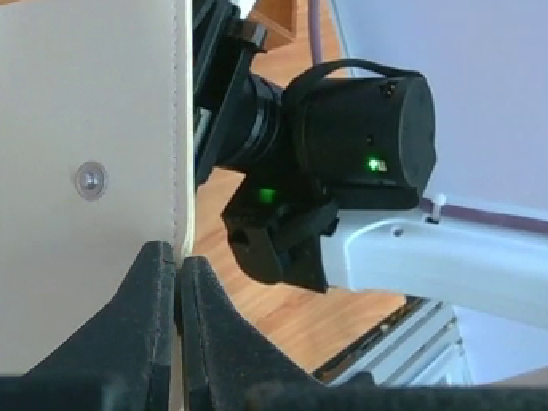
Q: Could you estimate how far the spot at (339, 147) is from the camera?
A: 36.1 centimetres.
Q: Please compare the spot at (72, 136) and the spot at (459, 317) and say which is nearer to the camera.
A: The spot at (72, 136) is nearer the lens.
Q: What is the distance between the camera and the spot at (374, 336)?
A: About 79.7 centimetres from the camera.
